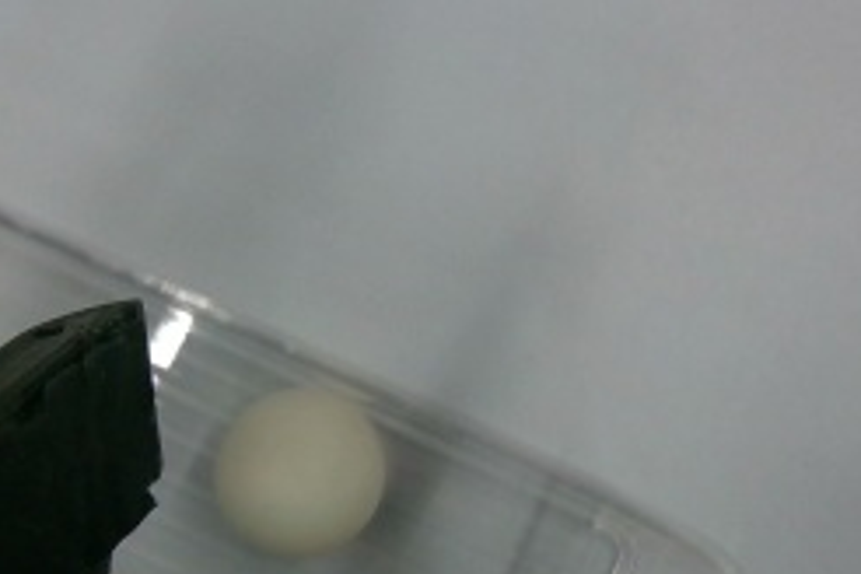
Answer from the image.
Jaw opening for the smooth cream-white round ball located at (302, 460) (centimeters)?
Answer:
~4.1 cm
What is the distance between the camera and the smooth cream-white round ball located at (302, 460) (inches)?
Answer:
~7.2 in
